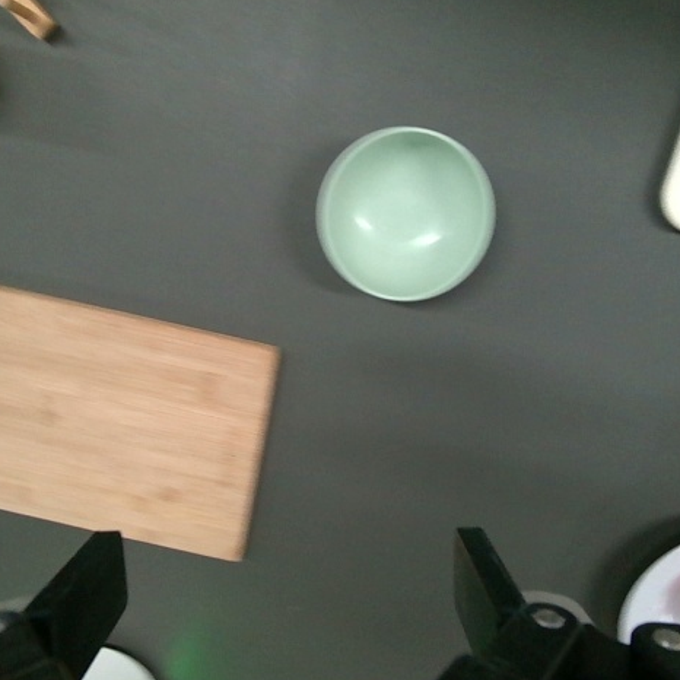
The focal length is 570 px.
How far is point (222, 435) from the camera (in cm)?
56.0
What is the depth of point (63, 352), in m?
0.547
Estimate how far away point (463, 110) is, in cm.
47.8
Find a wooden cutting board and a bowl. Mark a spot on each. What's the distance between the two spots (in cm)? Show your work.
Wooden cutting board: pixel (86, 418), depth: about 56.5 cm
Bowl: pixel (404, 206), depth: about 49.3 cm
Offset across the image: about 36.4 cm
Depth offset = 56.5 - 49.3 = 7.2 cm
Total distance = sqrt(offset across the image^2 + depth offset^2) = sqrt(36.4^2 + 7.2^2) = 37.1 cm
